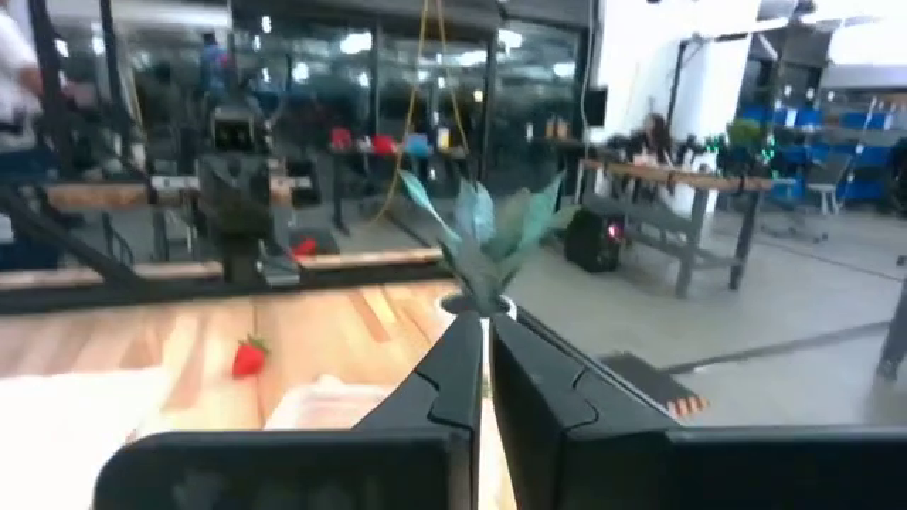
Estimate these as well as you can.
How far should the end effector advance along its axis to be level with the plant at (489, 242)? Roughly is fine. ~0.38 m
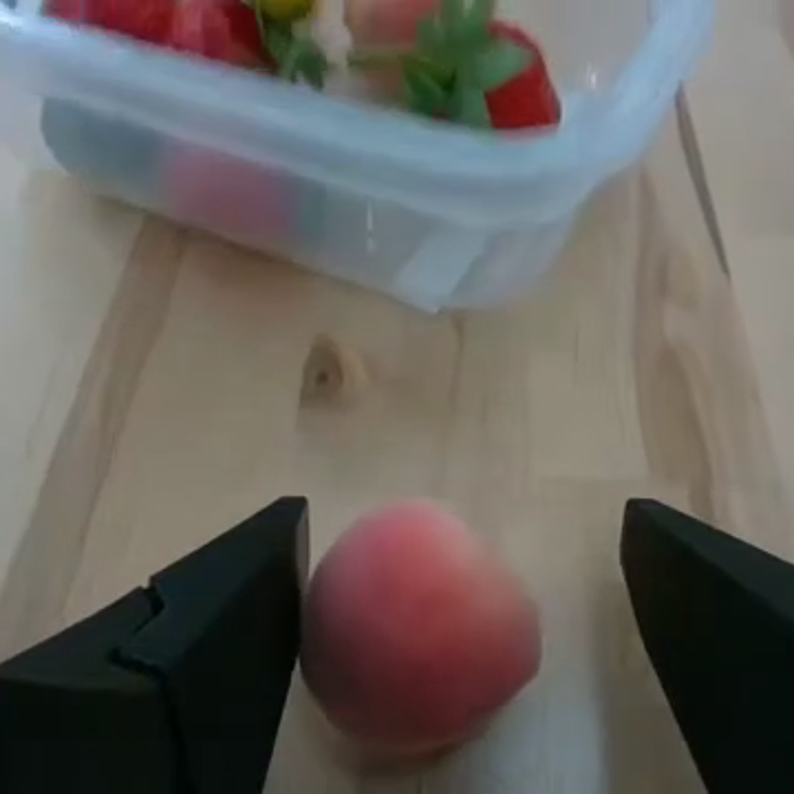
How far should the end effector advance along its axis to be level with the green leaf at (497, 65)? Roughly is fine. ~0.07 m
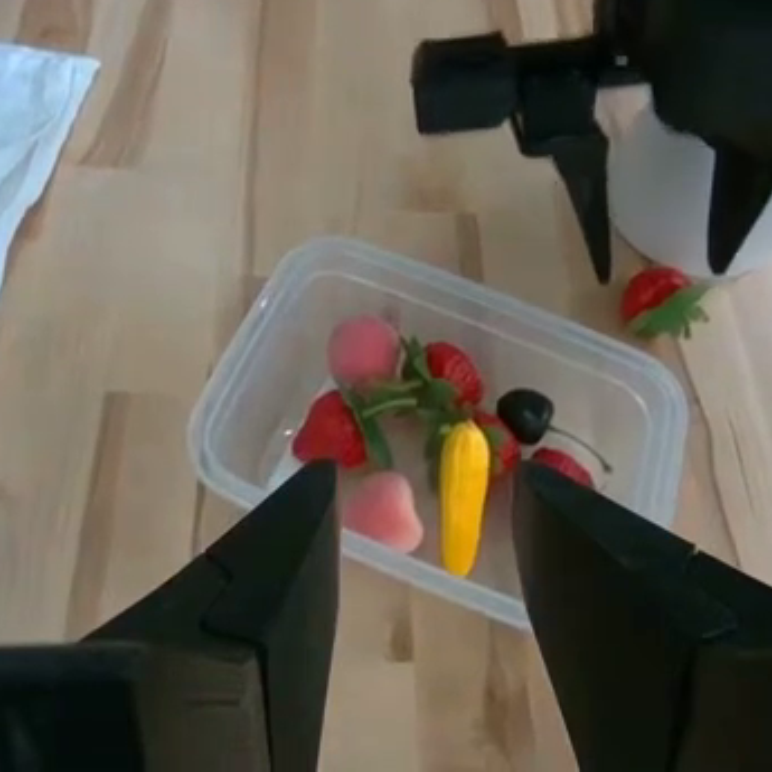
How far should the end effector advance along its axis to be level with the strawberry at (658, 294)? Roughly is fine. ~0.24 m
